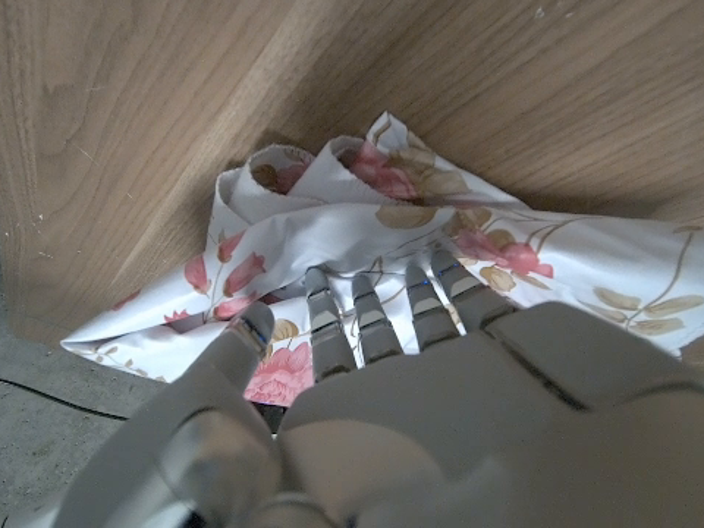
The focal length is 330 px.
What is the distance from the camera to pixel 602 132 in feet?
0.55

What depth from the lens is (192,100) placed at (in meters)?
0.18

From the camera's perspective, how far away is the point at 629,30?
0.13 m

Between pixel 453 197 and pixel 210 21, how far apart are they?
0.15 meters

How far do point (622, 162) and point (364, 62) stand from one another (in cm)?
14.0

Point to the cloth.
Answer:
[489,251]

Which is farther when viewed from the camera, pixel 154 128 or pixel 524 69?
pixel 154 128

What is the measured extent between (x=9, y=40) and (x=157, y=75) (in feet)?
0.25

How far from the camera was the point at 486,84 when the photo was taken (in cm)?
15.6

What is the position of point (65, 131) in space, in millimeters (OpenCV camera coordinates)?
(-194, -82, 211)

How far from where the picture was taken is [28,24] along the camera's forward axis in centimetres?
15.7

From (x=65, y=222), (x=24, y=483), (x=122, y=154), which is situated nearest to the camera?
(x=122, y=154)

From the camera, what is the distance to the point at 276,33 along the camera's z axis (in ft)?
0.49

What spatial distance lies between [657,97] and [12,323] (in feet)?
3.41

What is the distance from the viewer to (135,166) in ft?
0.75

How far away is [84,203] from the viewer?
273 mm

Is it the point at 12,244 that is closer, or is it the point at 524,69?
the point at 524,69

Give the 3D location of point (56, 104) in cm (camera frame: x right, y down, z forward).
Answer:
(-18.3, -9.0, 19.4)
